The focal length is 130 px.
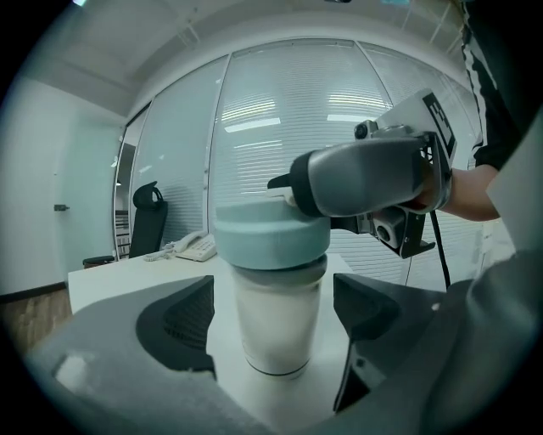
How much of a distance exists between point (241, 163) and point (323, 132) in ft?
1.43

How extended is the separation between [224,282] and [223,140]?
27.66 inches

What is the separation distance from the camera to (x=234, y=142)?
24.57 inches

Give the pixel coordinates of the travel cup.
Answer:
[277, 326]

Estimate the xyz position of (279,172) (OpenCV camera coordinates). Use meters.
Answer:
(0.025, -0.195, 0.579)

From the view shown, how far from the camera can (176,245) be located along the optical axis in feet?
1.44

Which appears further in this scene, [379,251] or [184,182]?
[184,182]

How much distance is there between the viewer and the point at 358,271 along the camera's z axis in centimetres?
50.0

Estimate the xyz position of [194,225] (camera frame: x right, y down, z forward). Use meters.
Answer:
(-0.474, 0.065, 0.690)

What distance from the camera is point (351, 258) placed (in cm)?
50.8

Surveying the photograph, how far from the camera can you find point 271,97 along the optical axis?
579 mm

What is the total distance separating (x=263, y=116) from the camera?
0.59 m

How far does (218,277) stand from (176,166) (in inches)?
32.02

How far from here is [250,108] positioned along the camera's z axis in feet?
1.98

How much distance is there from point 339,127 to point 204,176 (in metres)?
0.74

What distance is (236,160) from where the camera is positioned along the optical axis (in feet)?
2.04

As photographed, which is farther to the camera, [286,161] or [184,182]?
[184,182]
